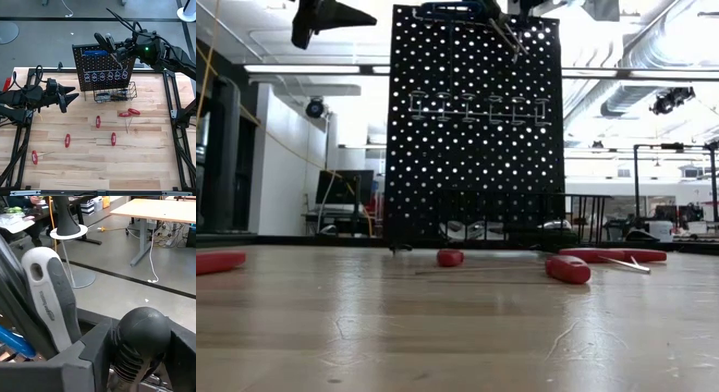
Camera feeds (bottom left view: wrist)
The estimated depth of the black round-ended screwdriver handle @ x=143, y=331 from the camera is 0.08 m.
